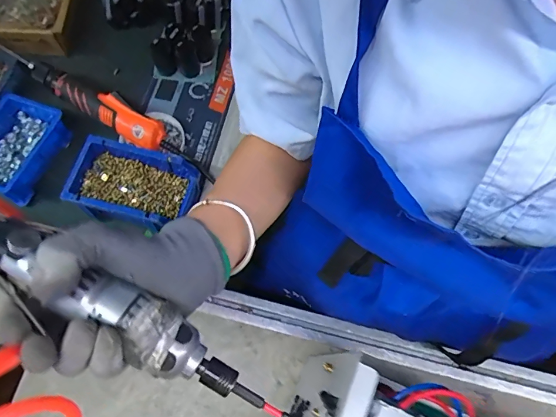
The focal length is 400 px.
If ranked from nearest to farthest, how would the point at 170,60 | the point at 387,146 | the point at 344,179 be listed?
the point at 387,146, the point at 344,179, the point at 170,60

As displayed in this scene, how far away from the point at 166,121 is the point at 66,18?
260 millimetres

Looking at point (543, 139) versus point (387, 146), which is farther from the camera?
point (387, 146)

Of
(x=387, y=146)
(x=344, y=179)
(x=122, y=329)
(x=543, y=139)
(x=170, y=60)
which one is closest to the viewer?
(x=543, y=139)

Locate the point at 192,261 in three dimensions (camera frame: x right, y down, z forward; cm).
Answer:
(-6.0, 3.8, 27.6)

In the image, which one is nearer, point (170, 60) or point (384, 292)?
point (384, 292)

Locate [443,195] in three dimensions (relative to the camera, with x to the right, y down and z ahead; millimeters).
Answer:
(111, -8, 278)

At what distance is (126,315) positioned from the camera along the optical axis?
230 millimetres

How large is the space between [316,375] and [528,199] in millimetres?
374

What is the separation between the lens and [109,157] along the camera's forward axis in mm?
556

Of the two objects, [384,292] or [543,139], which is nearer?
[543,139]

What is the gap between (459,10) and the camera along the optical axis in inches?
7.54

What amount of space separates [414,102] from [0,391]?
0.672 metres

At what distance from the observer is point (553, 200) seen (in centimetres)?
23.2

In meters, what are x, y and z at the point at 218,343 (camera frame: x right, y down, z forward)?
(-0.082, 0.185, 0.529)

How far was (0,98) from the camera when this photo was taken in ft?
1.924

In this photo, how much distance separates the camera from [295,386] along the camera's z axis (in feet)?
1.717

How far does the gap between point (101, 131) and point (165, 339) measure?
20.72 inches

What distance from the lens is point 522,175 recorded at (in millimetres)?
224

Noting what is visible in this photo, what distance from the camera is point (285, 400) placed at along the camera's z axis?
518 mm

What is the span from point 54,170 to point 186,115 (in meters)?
0.223

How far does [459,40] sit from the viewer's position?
7.79 inches

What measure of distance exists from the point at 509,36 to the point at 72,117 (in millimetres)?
589
